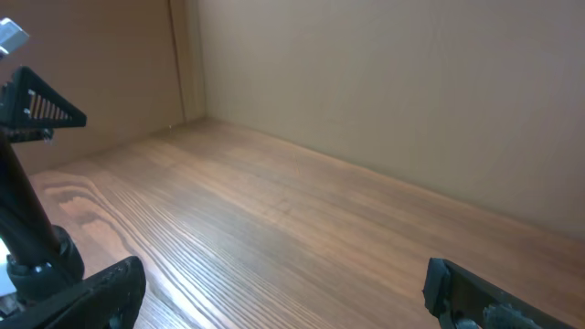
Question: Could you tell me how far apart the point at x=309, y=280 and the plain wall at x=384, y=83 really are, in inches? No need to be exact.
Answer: 21 inches

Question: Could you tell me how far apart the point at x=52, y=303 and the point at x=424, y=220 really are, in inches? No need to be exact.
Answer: 30 inches

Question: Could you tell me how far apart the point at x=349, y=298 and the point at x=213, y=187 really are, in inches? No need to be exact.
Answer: 18 inches

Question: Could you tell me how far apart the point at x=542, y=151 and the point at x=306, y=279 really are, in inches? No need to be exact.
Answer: 23 inches

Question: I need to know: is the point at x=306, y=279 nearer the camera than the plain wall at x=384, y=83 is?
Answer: yes

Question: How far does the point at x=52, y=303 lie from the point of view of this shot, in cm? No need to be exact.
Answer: 6 centimetres

